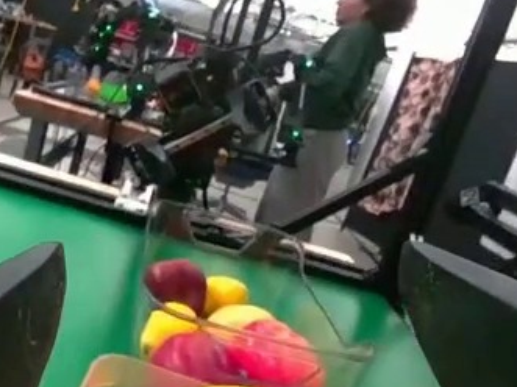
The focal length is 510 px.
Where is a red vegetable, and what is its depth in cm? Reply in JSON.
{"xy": [174, 278], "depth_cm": 48.2}
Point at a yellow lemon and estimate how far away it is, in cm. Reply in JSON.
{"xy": [225, 287], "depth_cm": 52.9}
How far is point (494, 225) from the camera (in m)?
0.899
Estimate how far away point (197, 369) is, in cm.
35.9
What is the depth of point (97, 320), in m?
0.483
